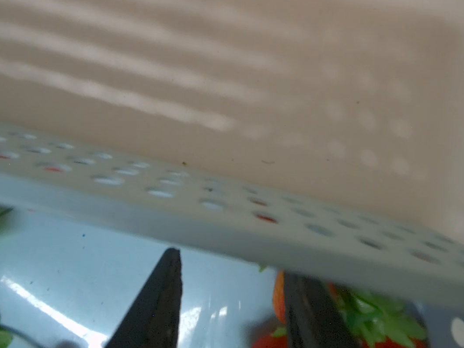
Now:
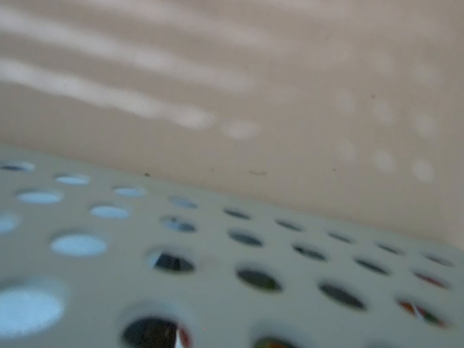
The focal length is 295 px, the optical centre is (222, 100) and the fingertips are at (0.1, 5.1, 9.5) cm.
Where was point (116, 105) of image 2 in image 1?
[162, 113]
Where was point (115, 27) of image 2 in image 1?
[161, 55]
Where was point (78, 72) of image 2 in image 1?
[135, 89]
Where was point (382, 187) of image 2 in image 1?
[368, 178]
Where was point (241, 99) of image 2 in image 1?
[256, 108]
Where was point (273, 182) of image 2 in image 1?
[281, 172]
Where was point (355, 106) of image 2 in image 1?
[344, 114]
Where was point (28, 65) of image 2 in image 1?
[101, 84]
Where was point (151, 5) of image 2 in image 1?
[187, 38]
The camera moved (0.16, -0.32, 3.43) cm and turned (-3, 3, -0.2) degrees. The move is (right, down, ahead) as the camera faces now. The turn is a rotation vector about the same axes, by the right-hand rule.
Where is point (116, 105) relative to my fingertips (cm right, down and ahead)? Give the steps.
Same point in image 1: (162, 113)
Lens distortion: small
Without the rotation = (162, 113) rotated by (3, -3, 0.2) degrees = (146, 97)
Parallax in x = 146 - 116 = 30 px
Pixels from centre = 146 - 222 = -76 px
Depth = (focal length * move right - pixels from centre * move ahead) / parallax = (295 * 0.16 - (-76) * 3.43) / 30 = (47.2 - (-260.68)) / 30 = 307.88 / 30 = 10.3 cm
Right of the camera = (x - centre x) * depth / focal length = (116 - 222) * 10.3 / 295 = -3.7 cm
Down from the camera = (y - centre y) * depth / focal length = (105 - 100) * 10.3 / 295 = 0.2 cm
Offset = (right, down, depth) - fingertips = (-3.7, 0.2, 10.3) - (0.1, 5.1, 9.5) = (-3.8, -4.9, 0.8) cm
Would closing now pinch that exact spot? no
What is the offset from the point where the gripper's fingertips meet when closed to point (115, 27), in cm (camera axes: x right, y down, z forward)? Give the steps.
Same point in image 1: (161, 55)
Lens distortion: small
Without the rotation = (161, 55) rotated by (3, -3, 0.2) degrees = (144, 38)
Parallax in x = 144 - 115 = 29 px
Pixels from centre = 144 - 222 = -78 px
Depth = (focal length * move right - pixels from centre * move ahead) / parallax = (295 * 0.16 - (-78) * 3.43) / 29 = (47.2 - (-267.54)) / 29 = 314.74 / 29 = 10.9 cm
Right of the camera ≈ -4.0 cm
Down from the camera ≈ -2.5 cm
Offset = (right, down, depth) - fingertips = (-4.0, -2.5, 10.9) - (0.1, 5.1, 9.5) = (-4.1, -7.6, 1.4) cm
Would closing now pinch that exact spot? no
